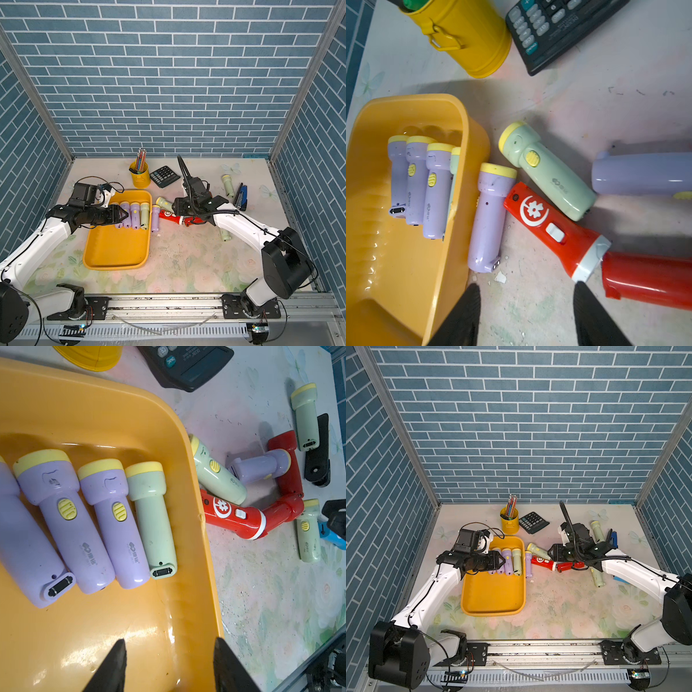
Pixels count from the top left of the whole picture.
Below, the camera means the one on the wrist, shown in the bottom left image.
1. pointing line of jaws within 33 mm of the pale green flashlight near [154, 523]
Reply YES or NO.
YES
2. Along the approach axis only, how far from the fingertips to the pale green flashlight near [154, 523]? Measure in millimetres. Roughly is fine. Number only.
132
